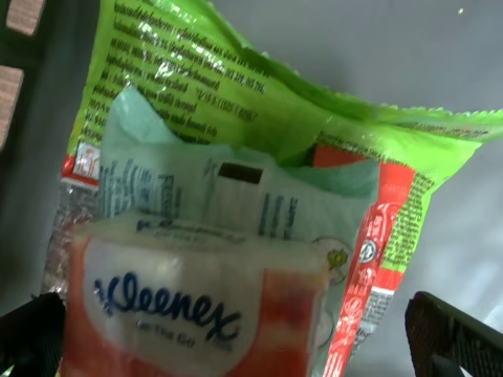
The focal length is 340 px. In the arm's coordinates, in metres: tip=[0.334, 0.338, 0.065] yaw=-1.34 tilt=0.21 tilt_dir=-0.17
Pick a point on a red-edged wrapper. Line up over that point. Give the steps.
Red-edged wrapper: pixel (378, 261)
Where the gripper would land: (225, 239)
Offset right in the image ≈ 0.053 m
Offset up in the image ≈ 0.002 m
Image right, in the arm's axes = (cos(yaw), sin(yaw)) = (cos(-1.34), sin(-1.34)) = (0.229, -0.973)
Image up, in the arm's axes = (-sin(yaw), cos(yaw)) = (0.973, 0.229)
Move = offset right · image right + offset up · image up = 0.053 · (0.229, -0.973) + 0.002 · (0.973, 0.229) = (0.014, -0.051) m
Target = tip + move = (0.334, 0.338) + (0.014, -0.051) = (0.348, 0.287) m
Distance to move = √(0.014² + (-0.051)²) = 0.053 m
Already lined up (within 0.02 m)? 0.053 ≥ 0.02, so no
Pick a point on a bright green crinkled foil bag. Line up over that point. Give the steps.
Bright green crinkled foil bag: pixel (215, 72)
Where the gripper would land: (225, 239)
Offset right in the image ≈ -0.004 m
Offset up in the image ≈ 0.065 m
Image right, in the arm's axes = (cos(yaw), sin(yaw)) = (cos(-1.34), sin(-1.34)) = (0.229, -0.973)
Image up, in the arm's axes = (-sin(yaw), cos(yaw)) = (0.973, 0.229)
Move = offset right · image right + offset up · image up = -0.004 · (0.229, -0.973) + 0.065 · (0.973, 0.229) = (0.062, 0.019) m
Target = tip + move = (0.334, 0.338) + (0.062, 0.019) = (0.396, 0.357) m
Distance to move = √(0.062² + 0.019²) = 0.065 m
Already lined up (within 0.02 m)? 0.065 ≥ 0.02, so no
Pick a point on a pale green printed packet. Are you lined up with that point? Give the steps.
Pale green printed packet: pixel (205, 194)
Where the gripper would land: (225, 239)
Offset right in the image ≈ -0.007 m
Offset up in the image ≈ 0.035 m
Image right, in the arm's axes = (cos(yaw), sin(yaw)) = (cos(-1.34), sin(-1.34)) = (0.229, -0.973)
Image up, in the arm's axes = (-sin(yaw), cos(yaw)) = (0.973, 0.229)
Move = offset right · image right + offset up · image up = -0.007 · (0.229, -0.973) + 0.035 · (0.973, 0.229) = (0.032, 0.015) m
Target = tip + move = (0.334, 0.338) + (0.032, 0.015) = (0.366, 0.353) m
Distance to move = √(0.032² + 0.015²) = 0.035 m
Lined up (within 0.02 m)? 0.035 ≥ 0.02, so no
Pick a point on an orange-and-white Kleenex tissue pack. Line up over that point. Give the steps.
Orange-and-white Kleenex tissue pack: pixel (195, 304)
Where the gripper would land: (225, 239)
Offset right in the image ≈ -0.009 m
Offset up in the image ≈ 0.019 m, ignoring height (the point only appears below the landing spot because of the viewpoint)
Image right, in the arm's axes = (cos(yaw), sin(yaw)) = (cos(-1.34), sin(-1.34)) = (0.229, -0.973)
Image up, in the arm's axes = (-sin(yaw), cos(yaw)) = (0.973, 0.229)
Move = offset right · image right + offset up · image up = -0.009 · (0.229, -0.973) + 0.019 · (0.973, 0.229) = (0.016, 0.013) m
Target = tip + move = (0.334, 0.338) + (0.016, 0.013) = (0.350, 0.351) m
Distance to move = √(0.016² + 0.013²) = 0.021 m
Already lined up (within 0.02 m)? 0.021 ≥ 0.02, so no
